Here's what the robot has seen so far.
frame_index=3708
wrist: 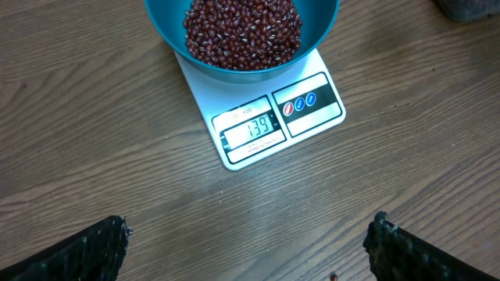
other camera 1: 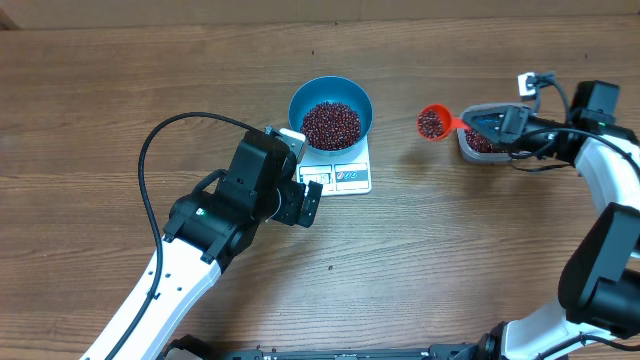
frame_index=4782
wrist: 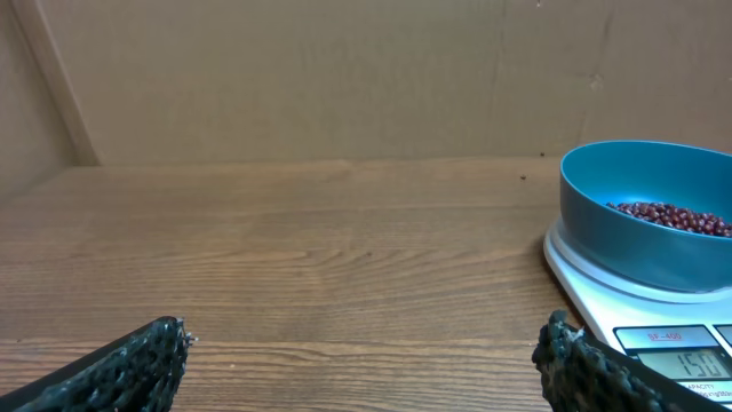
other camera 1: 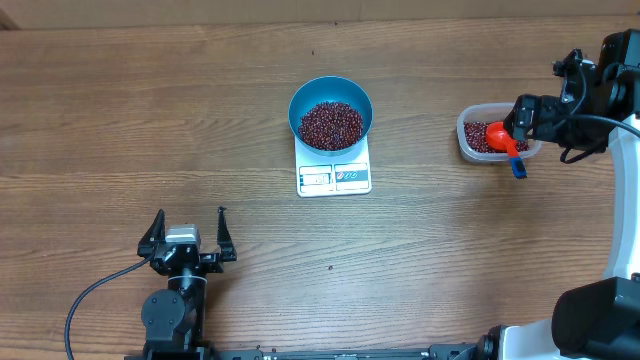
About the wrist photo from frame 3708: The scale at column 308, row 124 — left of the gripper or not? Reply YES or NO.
NO
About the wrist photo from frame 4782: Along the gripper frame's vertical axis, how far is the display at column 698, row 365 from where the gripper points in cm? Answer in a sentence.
Moving 13 cm down aligns it.
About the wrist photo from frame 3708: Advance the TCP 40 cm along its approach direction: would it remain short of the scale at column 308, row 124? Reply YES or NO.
NO
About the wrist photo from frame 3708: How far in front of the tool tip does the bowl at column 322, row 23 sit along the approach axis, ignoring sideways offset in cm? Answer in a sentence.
It's 19 cm.
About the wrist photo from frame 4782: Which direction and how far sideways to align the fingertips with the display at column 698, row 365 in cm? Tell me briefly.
Probably 22 cm to the right.
